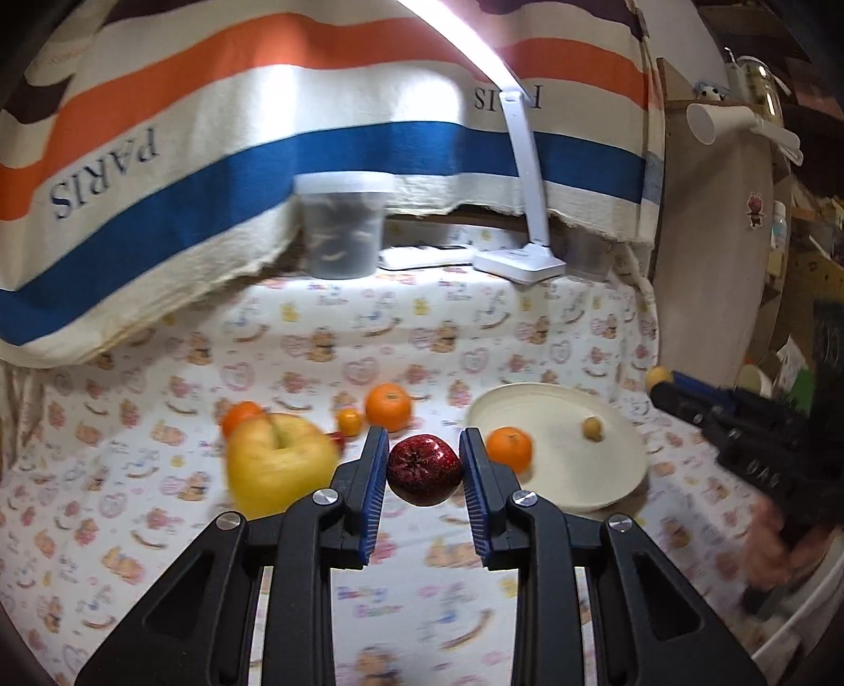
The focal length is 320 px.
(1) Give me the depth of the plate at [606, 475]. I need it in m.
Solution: Around 0.261m.
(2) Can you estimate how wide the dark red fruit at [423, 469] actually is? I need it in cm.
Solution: Around 2.7cm.
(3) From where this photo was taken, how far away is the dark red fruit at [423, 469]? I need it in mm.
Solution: Around 104mm.
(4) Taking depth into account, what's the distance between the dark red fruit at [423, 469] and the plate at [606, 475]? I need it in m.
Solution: Around 0.252m.
